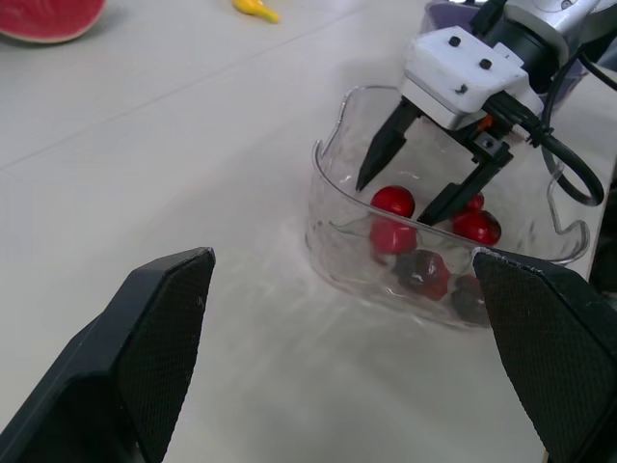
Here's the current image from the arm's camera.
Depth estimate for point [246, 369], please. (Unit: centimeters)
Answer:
approximately 20.0 centimeters
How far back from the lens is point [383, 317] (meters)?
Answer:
approximately 0.235 meters
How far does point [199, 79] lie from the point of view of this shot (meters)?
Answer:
approximately 0.381 meters
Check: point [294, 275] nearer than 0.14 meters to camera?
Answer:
nope
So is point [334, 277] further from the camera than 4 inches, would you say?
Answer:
yep
